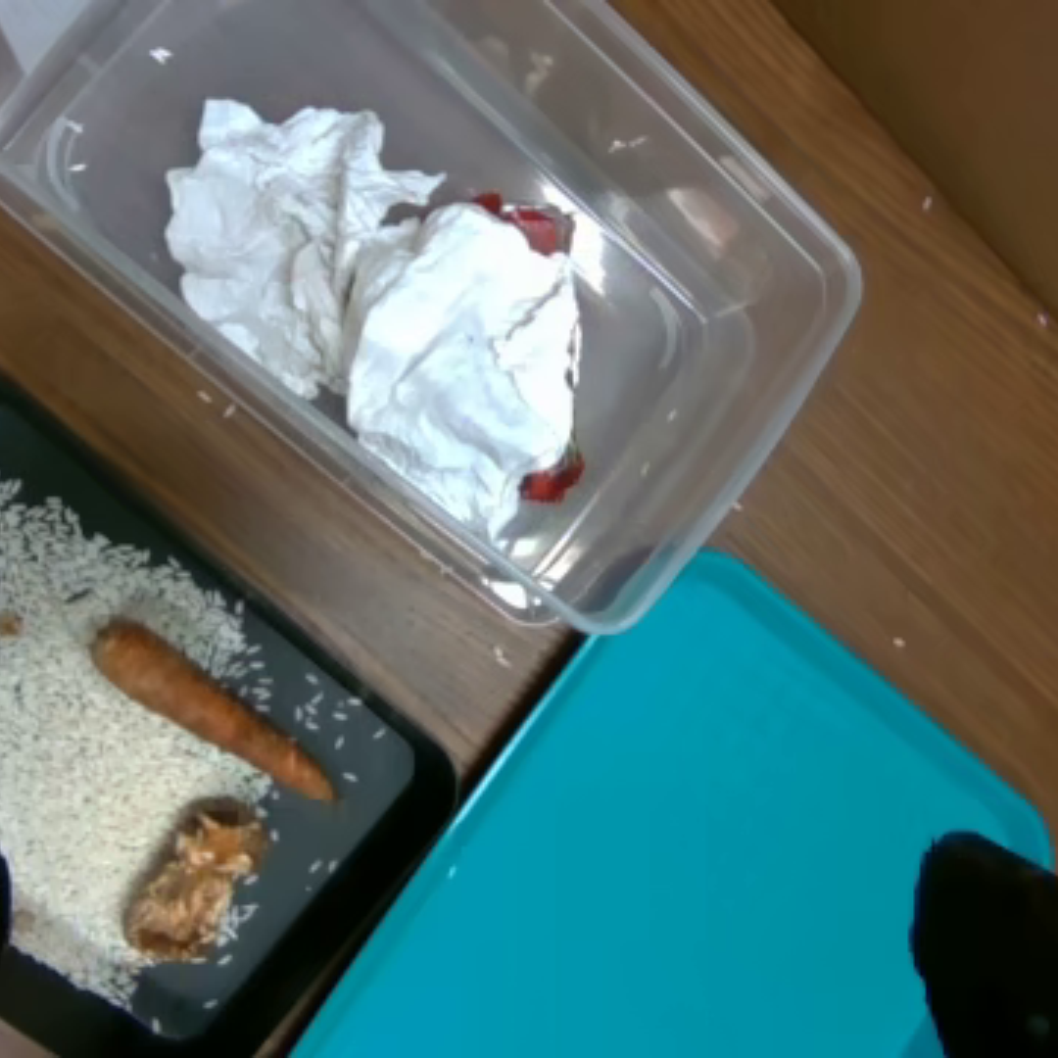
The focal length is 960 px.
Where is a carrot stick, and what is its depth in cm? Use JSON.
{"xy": [145, 665], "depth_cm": 38.4}
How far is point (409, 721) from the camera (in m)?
0.44
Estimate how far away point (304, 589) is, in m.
0.42
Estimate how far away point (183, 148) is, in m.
0.41
